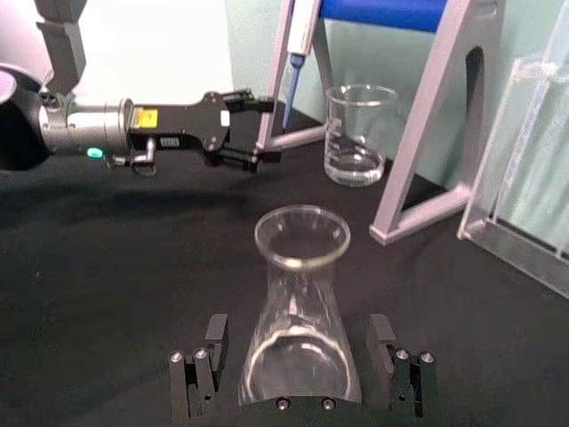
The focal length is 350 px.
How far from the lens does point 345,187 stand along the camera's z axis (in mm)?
487

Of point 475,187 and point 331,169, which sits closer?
point 475,187

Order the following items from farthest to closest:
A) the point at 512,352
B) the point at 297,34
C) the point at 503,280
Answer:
the point at 297,34, the point at 503,280, the point at 512,352

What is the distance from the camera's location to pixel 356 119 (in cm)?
43.5

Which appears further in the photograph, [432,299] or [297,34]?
[297,34]

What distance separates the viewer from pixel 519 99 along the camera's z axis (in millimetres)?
307

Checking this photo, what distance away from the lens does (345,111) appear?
0.434 m

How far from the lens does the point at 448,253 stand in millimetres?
369

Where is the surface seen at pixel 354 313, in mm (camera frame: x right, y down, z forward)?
(63, 88, 306)

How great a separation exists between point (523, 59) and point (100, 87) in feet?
3.132

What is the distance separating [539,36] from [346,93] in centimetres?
22.8

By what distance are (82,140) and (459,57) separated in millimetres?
349

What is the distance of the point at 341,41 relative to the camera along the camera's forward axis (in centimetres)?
58.4

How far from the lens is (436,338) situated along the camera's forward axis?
0.932ft

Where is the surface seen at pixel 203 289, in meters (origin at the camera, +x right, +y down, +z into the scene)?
(-0.075, 0.072, 0.334)

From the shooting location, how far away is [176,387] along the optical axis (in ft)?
0.410

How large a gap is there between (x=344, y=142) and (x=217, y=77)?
706 mm
